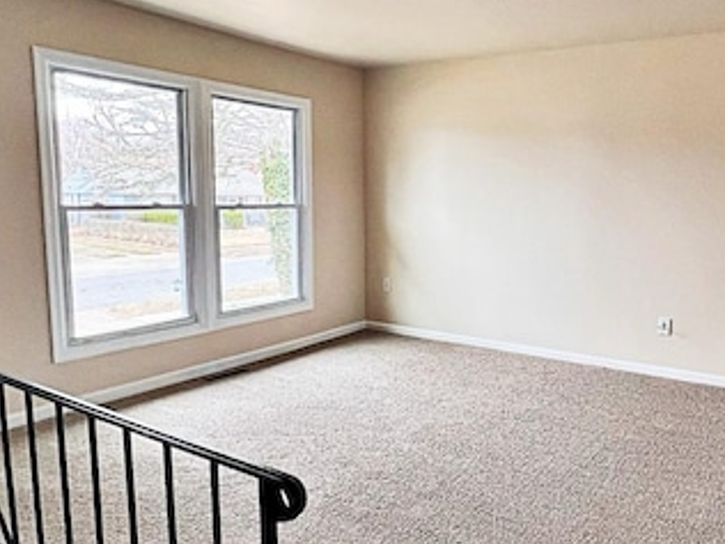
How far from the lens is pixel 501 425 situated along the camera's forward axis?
3394 millimetres

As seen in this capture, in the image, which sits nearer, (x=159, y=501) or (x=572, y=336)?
(x=159, y=501)

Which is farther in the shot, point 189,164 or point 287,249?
point 287,249

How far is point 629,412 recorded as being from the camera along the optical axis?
11.3ft

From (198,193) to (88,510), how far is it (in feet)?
7.22

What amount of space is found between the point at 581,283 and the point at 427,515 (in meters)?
2.46

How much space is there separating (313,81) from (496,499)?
3673 mm

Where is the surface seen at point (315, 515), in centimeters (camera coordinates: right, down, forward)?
(-15, 97, 264)

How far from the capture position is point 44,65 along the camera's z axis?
373 cm

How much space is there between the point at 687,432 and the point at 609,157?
1998 millimetres

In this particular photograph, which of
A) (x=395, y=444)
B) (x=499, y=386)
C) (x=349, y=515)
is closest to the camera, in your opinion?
(x=349, y=515)

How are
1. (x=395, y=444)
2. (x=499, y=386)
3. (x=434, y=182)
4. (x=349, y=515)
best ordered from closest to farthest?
(x=349, y=515) < (x=395, y=444) < (x=499, y=386) < (x=434, y=182)

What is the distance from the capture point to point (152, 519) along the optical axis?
2679 mm

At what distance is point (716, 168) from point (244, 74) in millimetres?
3313

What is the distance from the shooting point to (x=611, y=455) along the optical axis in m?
2.90

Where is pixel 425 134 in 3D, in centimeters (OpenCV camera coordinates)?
(57, -115, 520)

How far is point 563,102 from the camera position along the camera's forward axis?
4357 mm

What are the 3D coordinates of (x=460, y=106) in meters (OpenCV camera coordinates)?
(0.82, -1.33, 4.94)

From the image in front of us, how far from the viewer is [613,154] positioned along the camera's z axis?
4.12 meters

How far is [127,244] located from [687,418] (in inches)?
137

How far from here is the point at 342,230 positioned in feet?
18.4

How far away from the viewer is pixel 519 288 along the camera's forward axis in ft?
15.6
